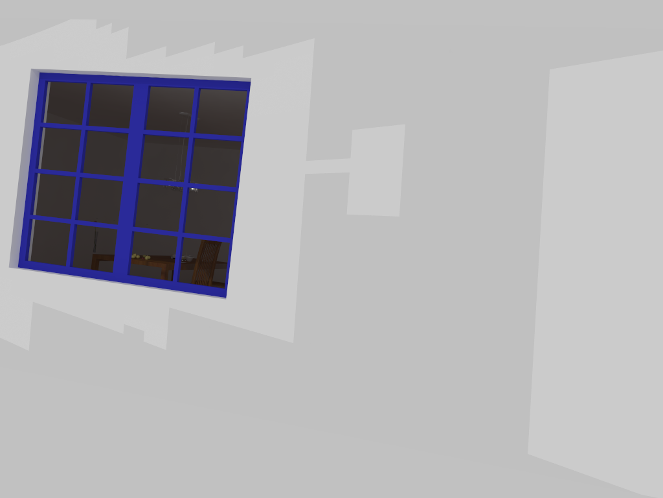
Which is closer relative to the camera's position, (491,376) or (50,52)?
(491,376)

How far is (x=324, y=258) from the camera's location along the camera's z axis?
3.54 meters

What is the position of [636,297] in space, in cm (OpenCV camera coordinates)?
(165, 26, 310)

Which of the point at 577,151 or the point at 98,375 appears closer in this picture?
the point at 577,151

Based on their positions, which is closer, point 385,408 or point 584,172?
point 584,172

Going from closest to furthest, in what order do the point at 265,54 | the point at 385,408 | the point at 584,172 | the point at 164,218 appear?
the point at 584,172 < the point at 385,408 < the point at 265,54 < the point at 164,218

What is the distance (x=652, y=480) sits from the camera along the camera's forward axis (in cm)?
306

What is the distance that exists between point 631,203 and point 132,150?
10.4ft

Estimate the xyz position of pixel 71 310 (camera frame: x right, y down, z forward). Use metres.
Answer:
(-1.80, 0.43, 3.98)

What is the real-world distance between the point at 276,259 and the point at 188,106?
350 centimetres

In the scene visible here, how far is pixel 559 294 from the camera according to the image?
10.5 feet

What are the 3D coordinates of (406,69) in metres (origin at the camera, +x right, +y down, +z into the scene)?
(0.45, -1.08, 3.44)

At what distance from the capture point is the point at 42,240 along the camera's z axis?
8073 mm

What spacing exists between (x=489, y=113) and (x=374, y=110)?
677 millimetres

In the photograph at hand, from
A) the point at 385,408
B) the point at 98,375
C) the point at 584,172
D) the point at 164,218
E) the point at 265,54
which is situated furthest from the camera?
the point at 164,218

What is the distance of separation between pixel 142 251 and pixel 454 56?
754 centimetres

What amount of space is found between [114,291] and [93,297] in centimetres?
16

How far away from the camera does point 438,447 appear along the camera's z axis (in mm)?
3345

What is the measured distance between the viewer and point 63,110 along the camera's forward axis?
7.61m

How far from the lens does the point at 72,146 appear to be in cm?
844

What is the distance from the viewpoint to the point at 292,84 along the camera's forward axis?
142 inches

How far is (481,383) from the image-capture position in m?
3.29

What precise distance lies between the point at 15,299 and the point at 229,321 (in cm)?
166
